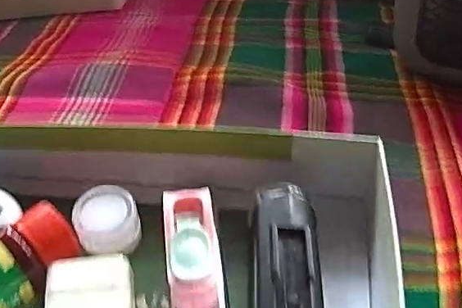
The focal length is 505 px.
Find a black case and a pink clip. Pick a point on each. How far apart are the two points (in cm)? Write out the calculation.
Black case: pixel (288, 272), depth ≈ 17.6 cm
Pink clip: pixel (195, 284), depth ≈ 16.6 cm
Gap across the image ≈ 3.4 cm
Depth gap = 17.6 - 16.6 = 1.0 cm
Total distance = sqrt(gap across the image^2 + depth gap^2) = sqrt(3.4^2 + 1.0^2) = 3.5 cm
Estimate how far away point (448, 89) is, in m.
0.28
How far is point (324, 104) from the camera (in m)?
0.28
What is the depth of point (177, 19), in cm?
37.5
